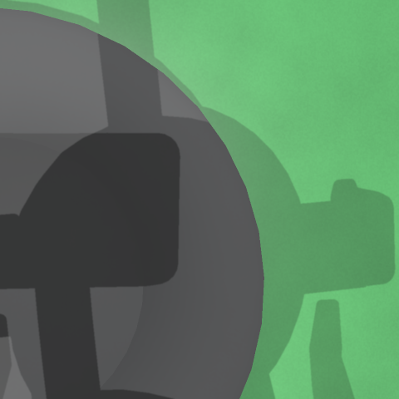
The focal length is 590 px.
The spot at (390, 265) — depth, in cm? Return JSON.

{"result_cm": 19.5}

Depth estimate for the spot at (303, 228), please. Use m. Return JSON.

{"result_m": 0.188}

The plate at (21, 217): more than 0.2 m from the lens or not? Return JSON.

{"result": false}

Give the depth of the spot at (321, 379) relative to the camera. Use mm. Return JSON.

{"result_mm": 190}

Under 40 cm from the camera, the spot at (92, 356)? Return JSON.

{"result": true}

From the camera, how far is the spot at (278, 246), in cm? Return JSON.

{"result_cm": 18.6}

